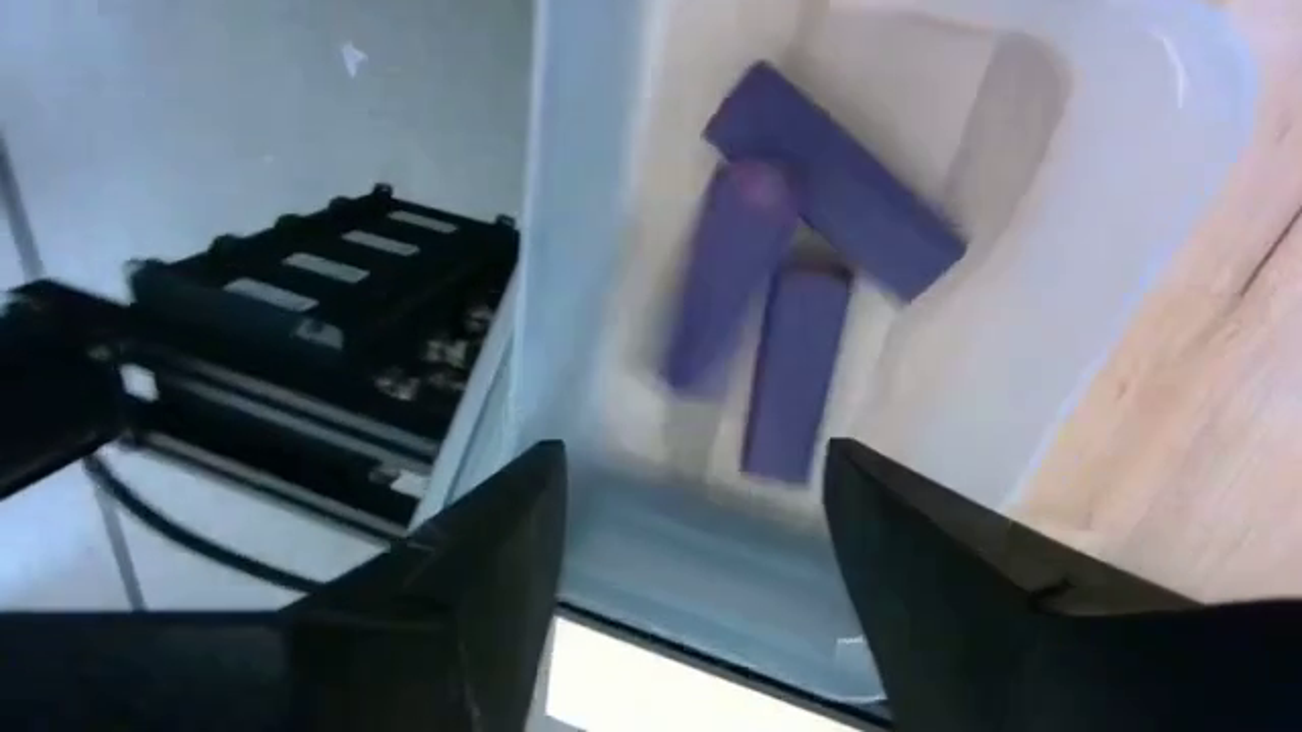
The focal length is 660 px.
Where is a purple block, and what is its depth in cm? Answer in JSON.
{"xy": [770, 125], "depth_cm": 17.9}
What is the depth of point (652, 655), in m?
0.31
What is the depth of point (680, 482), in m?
0.25
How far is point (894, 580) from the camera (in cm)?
8.4
